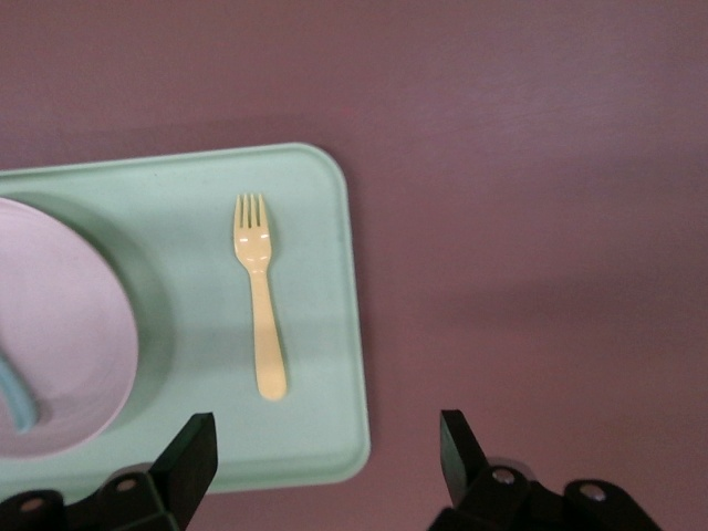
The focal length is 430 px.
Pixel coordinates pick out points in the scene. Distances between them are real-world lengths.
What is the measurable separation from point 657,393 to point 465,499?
1.085 ft

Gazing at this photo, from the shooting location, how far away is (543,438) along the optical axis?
0.35 m

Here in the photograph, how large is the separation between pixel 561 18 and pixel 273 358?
30.6 cm

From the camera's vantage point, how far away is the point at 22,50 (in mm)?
277

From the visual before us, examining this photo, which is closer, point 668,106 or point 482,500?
point 482,500

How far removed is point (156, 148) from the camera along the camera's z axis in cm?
29.2

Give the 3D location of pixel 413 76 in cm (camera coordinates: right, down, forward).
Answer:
(3.7, -12.6, 28.3)

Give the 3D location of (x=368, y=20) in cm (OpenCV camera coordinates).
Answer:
(0.8, -15.9, 27.4)

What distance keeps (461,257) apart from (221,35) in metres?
0.22

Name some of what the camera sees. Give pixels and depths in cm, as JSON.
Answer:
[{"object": "plate", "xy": [66, 332], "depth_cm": 31.7}, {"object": "fork", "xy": [260, 299], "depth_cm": 31.2}, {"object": "tray", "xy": [199, 299], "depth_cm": 31.5}]

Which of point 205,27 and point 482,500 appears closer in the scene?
point 482,500

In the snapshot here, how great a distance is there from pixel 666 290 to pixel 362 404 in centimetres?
24.7

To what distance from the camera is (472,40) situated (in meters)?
0.28

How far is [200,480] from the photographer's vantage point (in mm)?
135

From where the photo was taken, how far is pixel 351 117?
0.947 feet

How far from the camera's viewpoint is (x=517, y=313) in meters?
0.32

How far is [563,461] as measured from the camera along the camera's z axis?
35.6 cm

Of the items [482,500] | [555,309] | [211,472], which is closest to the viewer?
[482,500]
